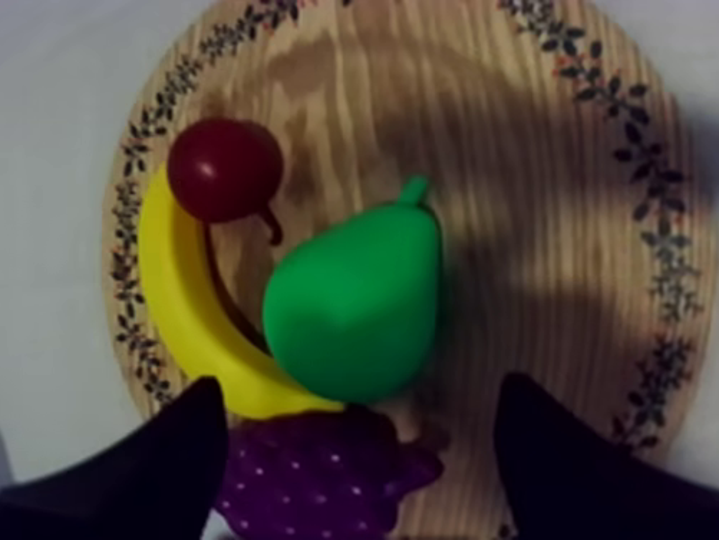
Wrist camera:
Which of these is closer to the viewer: the spot at 82,203 or the spot at 507,287?

spot at 507,287

how far the spot at 333,440 from the spot at 82,203
Give it in cm. Digits only.

21.4

How far does the spot at 718,99 sit from the pear at 358,309? Give it in cm. Digits only.

16.8

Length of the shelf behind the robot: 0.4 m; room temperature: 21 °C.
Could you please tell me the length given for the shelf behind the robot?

0.4 m

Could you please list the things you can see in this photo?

Toy cherry, banana, pear, grapes, wooden plate, gripper fingers

What is the distance between the camera and the pear at 358,309? Give it in cm. Digits only.

19.0

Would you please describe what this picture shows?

Colourful toy fruit sits on a round wooden plate with a leafy patterned border, with two dark gripper fingers reaching in from the bottom.

